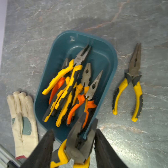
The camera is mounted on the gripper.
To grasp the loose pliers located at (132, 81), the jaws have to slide right.
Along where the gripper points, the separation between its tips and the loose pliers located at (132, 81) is 12.9 centimetres.
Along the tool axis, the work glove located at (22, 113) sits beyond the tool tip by 21.8 centimetres.
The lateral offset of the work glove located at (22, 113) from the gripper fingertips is 20.3 centimetres left.
